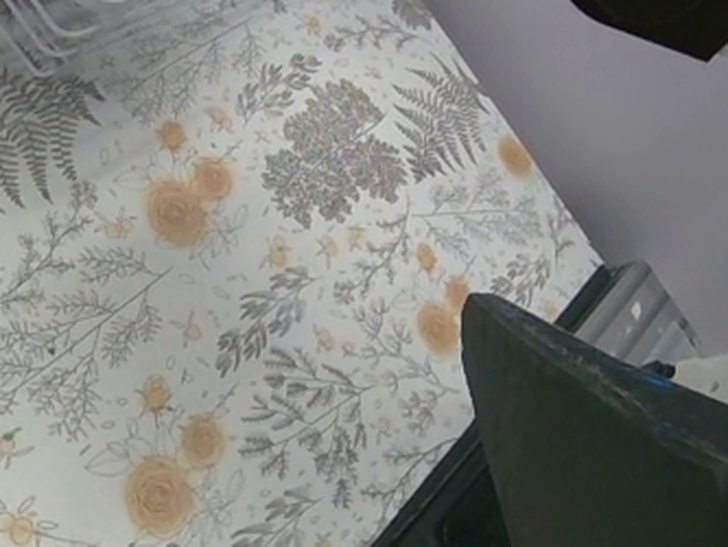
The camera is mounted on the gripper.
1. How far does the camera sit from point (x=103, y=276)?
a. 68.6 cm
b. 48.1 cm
b. 48.1 cm
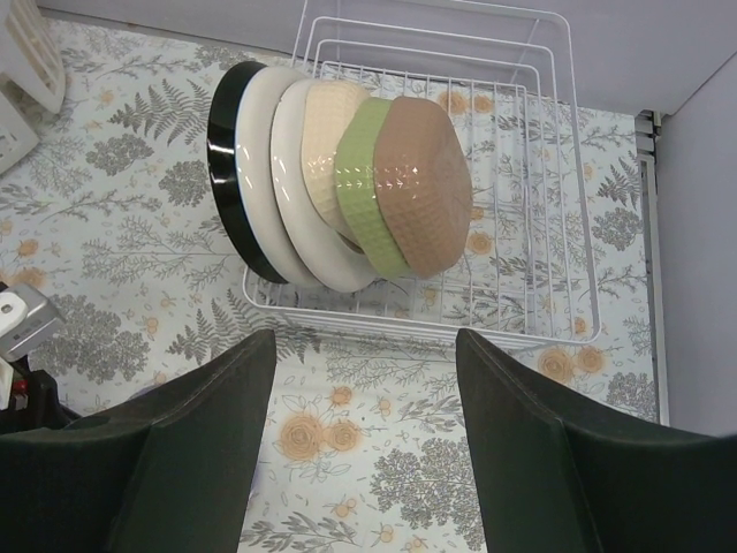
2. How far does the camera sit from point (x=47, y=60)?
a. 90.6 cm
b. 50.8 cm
b. 50.8 cm
